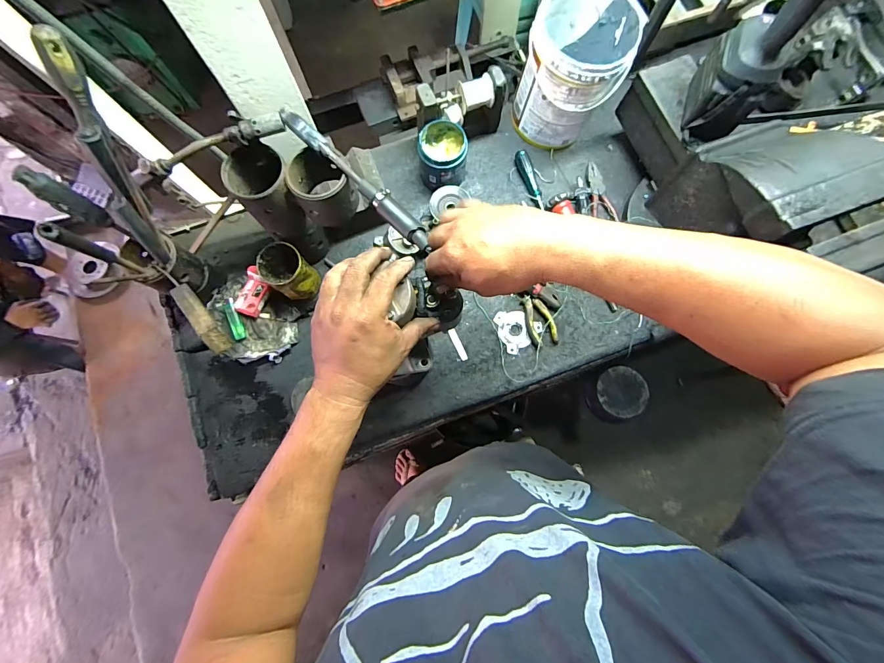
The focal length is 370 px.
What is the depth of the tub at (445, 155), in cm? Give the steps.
Opposite edges: (440, 119), (440, 187)
Real span ≈ 13.5 cm
Span in pixels = 187 − 119 = 68 px
Depth = focal length × real span ÷ span in pixels = 370 × 13.5 ÷ 68 = 73.5 cm
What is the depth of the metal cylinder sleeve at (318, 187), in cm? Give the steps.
Opposite edges: (291, 160), (350, 220)
Real span ≈ 12.7 cm
Span in pixels = √((350 − 291)² + (220 − 160)²) = 84 px
Depth = focal length × real span ÷ span in pixels = 370 × 12.7 ÷ 84 = 55.9 cm
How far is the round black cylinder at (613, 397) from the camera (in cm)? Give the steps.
Opposite edges: (584, 394), (650, 394)
Real span ≈ 26.4 cm
Span in pixels = 650 − 584 = 66 px
Depth = focal length × real span ÷ span in pixels = 370 × 26.4 ÷ 66 = 148.0 cm
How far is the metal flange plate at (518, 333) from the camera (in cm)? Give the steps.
Opposite edges: (507, 353), (540, 321)
Real span ≈ 8.8 cm
Span in pixels = √((540 − 507)² + (353 − 321)²) = 46 px
Depth = focal length × real span ÷ span in pixels = 370 × 8.8 ÷ 46 = 70.8 cm
